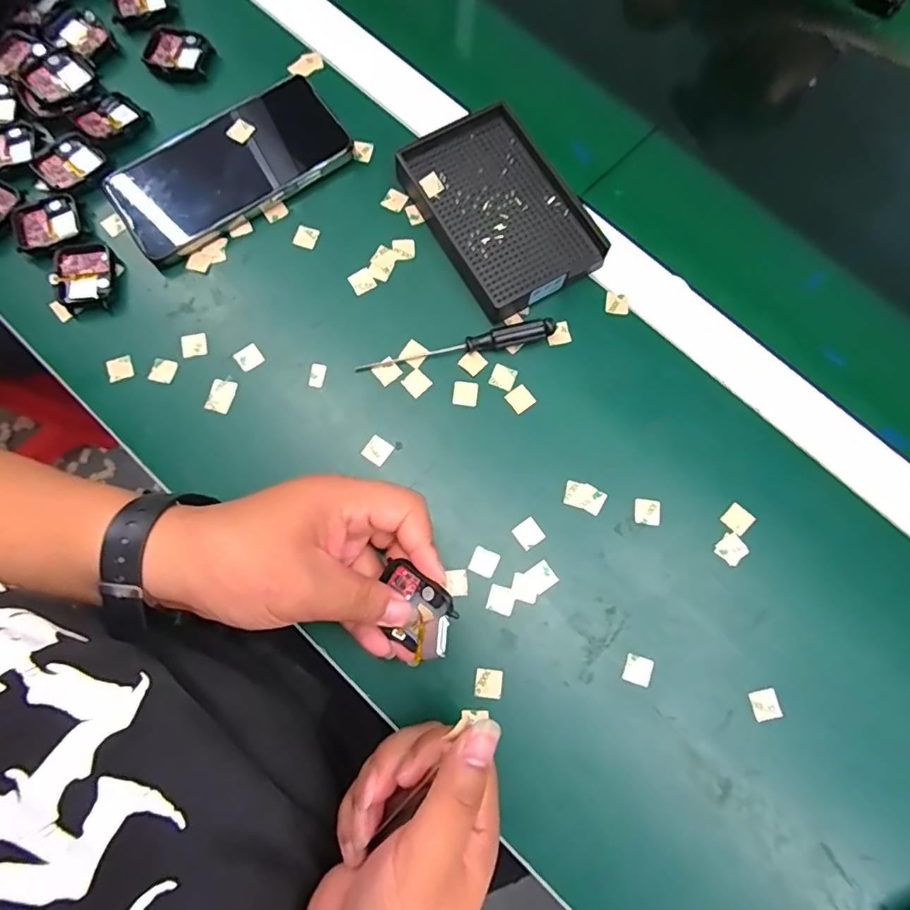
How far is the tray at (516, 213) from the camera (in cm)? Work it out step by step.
Edges: (443, 126), (555, 293)
Physical size across the line of sight ≈ 13.9 cm
Size in the image = √((555 − 443)² + (293 − 126)²) = 201 px
Focal length ≈ 510 px
Depth = focal length × physical size / size in the image = 510 × 13.9 / 201 = 35.3 cm
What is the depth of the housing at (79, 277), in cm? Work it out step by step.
Edges: (49, 275), (118, 275)
Physical size across the line of sight ≈ 4.6 cm
Size in the image = 118 − 49 = 69 px
Depth = focal length × physical size / size in the image = 510 × 4.6 / 69 = 34.0 cm
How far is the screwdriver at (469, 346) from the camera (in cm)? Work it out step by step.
Edges: (355, 372), (556, 325)
Physical size across the line of sight ≈ 13.6 cm
Size in the image = √((556 − 355)² + (372 − 325)²) = 206 px
Depth = focal length × physical size / size in the image = 510 × 13.6 / 206 = 33.7 cm
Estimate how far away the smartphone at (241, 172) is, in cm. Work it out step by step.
Edges: (126, 227), (331, 111)
Physical size across the line of sight ≈ 16.4 cm
Size in the image = √((331 − 126)² + (227 − 111)²) = 236 px
Depth = focal length × physical size / size in the image = 510 × 16.4 / 236 = 35.4 cm
